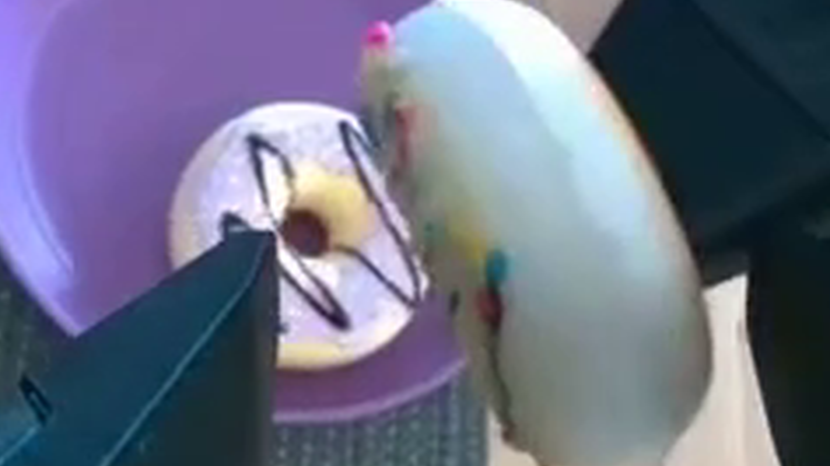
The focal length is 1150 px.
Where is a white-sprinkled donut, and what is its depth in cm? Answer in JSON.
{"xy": [544, 275], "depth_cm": 10.9}
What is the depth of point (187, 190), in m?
0.334
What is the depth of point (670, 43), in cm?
13.0
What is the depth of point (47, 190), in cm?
33.7
